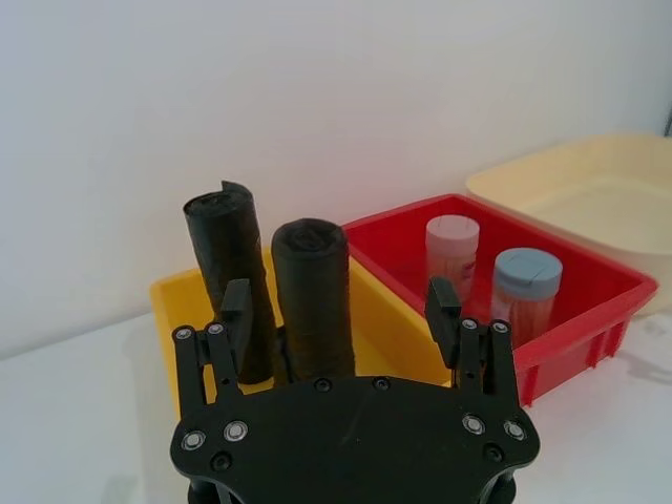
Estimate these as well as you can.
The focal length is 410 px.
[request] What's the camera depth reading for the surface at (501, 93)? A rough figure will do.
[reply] 59cm.
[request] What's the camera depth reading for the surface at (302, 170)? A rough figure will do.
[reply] 48cm.
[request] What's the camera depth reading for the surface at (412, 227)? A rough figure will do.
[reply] 49cm.
